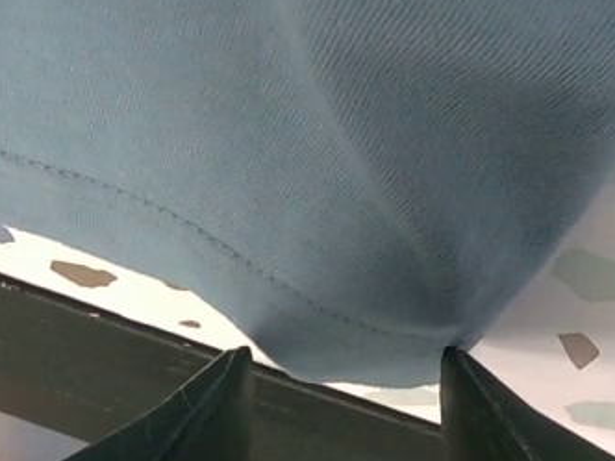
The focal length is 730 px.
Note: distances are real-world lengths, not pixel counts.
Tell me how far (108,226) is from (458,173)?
7.9 cm

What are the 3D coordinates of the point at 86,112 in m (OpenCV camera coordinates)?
(-0.036, -0.019, 0.123)

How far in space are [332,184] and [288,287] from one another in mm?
30

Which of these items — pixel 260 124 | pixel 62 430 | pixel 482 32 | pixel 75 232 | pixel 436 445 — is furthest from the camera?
pixel 62 430

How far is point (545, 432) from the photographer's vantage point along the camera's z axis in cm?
9.2

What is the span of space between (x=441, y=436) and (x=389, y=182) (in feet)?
0.364

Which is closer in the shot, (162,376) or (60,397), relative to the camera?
(162,376)

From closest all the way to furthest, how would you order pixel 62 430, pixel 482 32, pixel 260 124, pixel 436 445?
pixel 482 32 < pixel 260 124 < pixel 436 445 < pixel 62 430

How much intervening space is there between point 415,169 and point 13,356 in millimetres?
184

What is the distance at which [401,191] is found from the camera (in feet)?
0.351

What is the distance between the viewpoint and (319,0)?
84 millimetres

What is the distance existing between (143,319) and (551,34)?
143 mm

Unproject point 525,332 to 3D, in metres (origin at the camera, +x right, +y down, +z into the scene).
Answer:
(0.044, 0.021, 0.145)

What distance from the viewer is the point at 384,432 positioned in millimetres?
202

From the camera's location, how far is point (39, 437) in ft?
1.007

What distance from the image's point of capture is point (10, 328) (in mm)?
224

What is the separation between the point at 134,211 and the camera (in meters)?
0.142

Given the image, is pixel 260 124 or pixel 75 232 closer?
pixel 260 124

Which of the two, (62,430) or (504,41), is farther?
(62,430)

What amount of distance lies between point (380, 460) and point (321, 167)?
0.436ft

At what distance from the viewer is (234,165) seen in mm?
121

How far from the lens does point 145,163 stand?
0.129m

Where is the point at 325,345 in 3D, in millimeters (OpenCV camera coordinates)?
(4, 23, 148)
